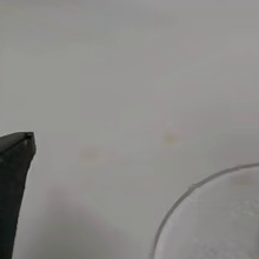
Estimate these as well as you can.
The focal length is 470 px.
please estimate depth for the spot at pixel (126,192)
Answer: 0.128 meters
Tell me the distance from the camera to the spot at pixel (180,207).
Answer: 0.124 meters
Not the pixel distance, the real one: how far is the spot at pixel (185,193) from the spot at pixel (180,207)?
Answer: 0.005 meters
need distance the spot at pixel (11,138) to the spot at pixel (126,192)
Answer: 0.044 meters
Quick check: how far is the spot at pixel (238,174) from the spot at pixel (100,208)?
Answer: 0.040 meters
